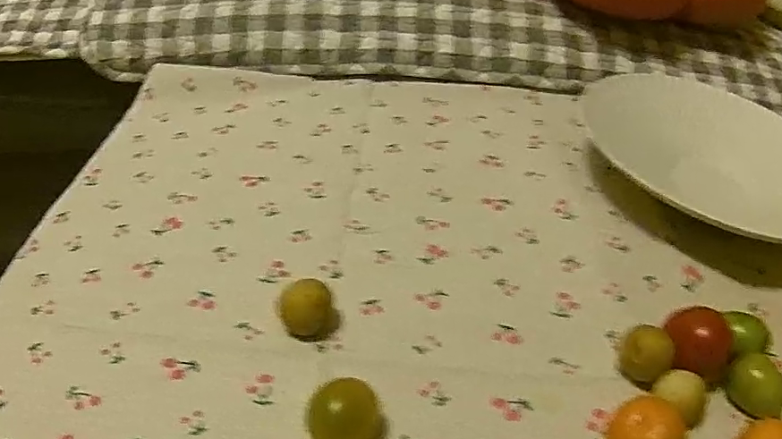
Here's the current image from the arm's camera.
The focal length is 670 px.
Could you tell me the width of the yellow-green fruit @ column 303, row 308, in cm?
Around 2.6 centimetres, I'd say.
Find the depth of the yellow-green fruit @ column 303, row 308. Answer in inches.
Roughly 12.2 inches.
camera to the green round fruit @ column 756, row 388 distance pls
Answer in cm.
I'd say 26.0 centimetres.
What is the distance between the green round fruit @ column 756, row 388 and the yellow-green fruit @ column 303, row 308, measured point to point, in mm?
Straight line: 221 millimetres.
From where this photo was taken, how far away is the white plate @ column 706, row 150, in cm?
About 43.0 centimetres from the camera.
